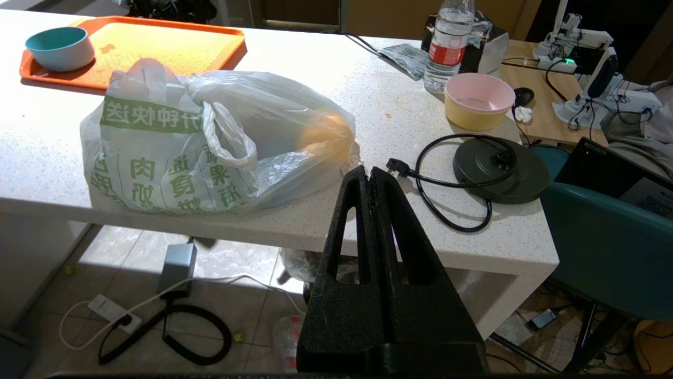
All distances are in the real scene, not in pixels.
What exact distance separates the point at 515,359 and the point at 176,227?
124.3 centimetres

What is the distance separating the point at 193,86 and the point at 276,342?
3.061ft

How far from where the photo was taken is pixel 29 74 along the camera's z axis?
0.69 meters

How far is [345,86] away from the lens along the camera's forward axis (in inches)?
27.64

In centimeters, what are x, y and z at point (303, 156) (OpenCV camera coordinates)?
(-4.1, -4.2, 43.7)

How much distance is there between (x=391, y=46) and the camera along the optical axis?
0.80 meters

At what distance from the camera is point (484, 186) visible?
1.612 ft

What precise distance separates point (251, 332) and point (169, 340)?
0.26 metres

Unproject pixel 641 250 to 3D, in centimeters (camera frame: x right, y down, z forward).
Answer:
(52.4, 10.5, 58.9)

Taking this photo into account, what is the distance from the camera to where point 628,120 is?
3.497ft

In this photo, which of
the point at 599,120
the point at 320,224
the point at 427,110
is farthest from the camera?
the point at 599,120

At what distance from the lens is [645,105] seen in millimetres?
1065

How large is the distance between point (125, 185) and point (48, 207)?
0.17 meters

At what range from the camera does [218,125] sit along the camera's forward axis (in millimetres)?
386

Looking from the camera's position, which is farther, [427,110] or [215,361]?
[215,361]

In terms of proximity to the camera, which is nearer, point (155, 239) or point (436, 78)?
point (436, 78)

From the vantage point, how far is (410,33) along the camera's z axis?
1.95 m

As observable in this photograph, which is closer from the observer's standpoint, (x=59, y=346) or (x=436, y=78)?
(x=436, y=78)

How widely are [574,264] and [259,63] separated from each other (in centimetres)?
79.0

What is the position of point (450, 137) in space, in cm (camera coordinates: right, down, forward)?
(19.3, -8.9, 58.7)

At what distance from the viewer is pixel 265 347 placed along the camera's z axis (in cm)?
110.5

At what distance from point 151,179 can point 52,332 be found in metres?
1.19

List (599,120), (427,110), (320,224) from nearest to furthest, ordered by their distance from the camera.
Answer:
(320,224)
(427,110)
(599,120)
